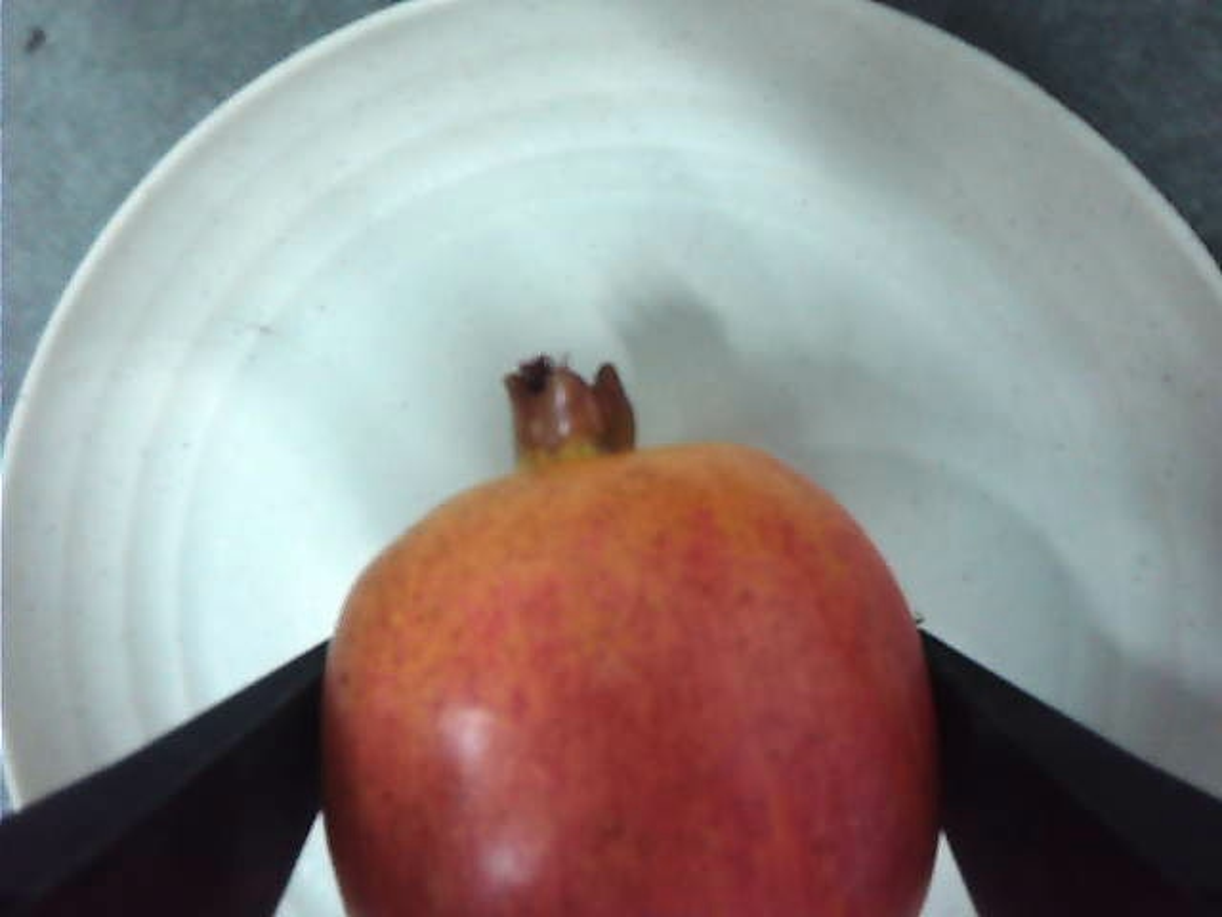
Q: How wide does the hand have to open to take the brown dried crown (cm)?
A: Roughly 1.5 centimeters.
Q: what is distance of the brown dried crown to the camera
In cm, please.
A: About 10.4 centimeters from the camera.
